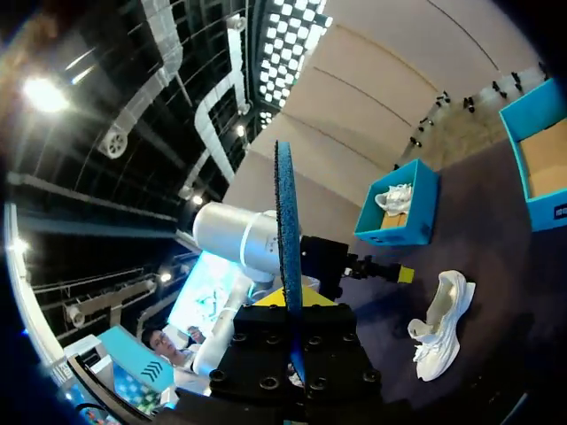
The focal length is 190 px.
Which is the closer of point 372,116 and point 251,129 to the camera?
point 372,116

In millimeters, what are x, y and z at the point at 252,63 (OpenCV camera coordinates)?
(-1386, -4982, 4363)

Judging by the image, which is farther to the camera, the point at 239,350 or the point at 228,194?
the point at 228,194

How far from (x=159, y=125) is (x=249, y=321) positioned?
5317 mm

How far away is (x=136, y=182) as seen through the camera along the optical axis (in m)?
3.504

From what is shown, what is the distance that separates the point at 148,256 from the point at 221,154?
442.9cm

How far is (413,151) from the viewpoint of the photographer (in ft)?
7.213

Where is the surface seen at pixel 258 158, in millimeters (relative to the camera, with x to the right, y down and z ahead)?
(-413, -656, 1947)

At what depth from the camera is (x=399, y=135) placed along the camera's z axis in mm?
2155

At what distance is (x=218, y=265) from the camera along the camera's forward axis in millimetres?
1823

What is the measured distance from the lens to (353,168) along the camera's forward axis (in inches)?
87.08

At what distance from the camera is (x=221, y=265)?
6.017 feet

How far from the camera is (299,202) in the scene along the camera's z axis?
202.7 centimetres

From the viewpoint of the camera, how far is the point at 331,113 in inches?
84.06

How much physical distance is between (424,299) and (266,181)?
182.7cm

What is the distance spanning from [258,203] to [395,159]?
197.6 cm

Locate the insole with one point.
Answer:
[285,240]

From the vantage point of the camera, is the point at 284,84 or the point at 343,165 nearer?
the point at 343,165
